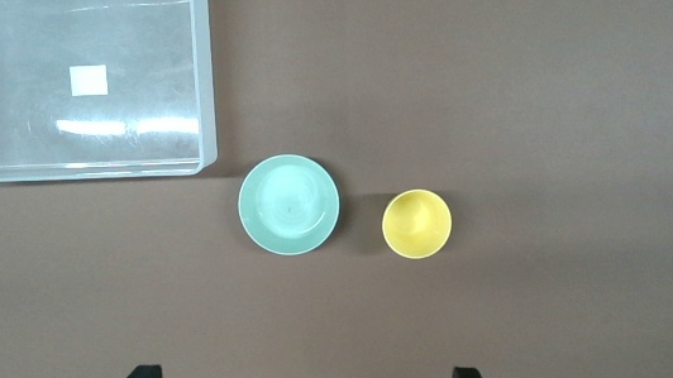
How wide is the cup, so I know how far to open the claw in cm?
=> about 8.3 cm
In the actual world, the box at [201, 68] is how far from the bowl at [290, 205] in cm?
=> about 19.4 cm
